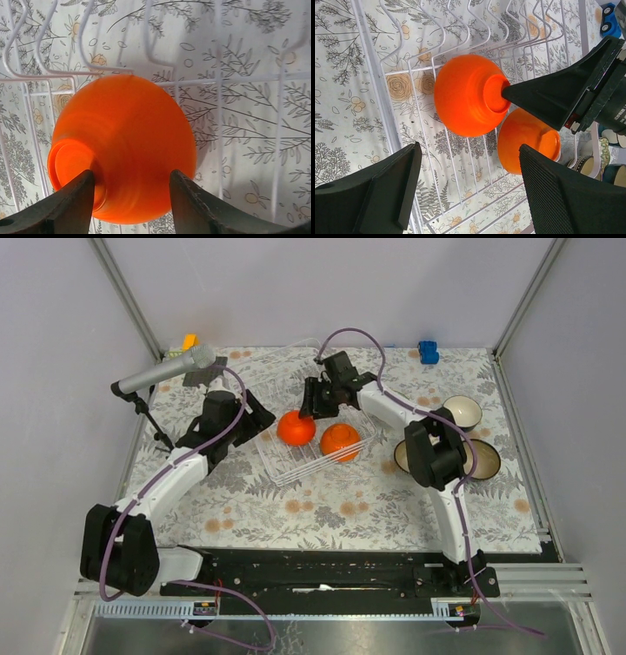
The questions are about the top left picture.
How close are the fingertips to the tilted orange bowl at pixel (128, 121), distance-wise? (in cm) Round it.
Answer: 3 cm
